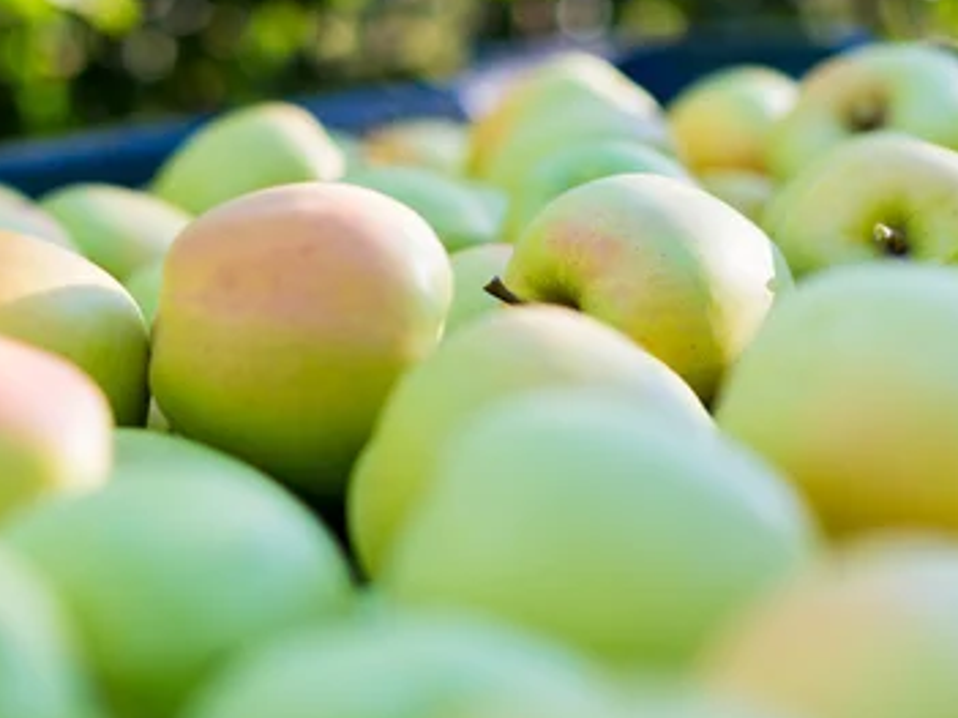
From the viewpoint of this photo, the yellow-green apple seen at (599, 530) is 53 centimetres away.
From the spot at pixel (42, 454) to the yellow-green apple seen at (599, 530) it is 11 centimetres.
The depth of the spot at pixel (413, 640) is 49 centimetres.
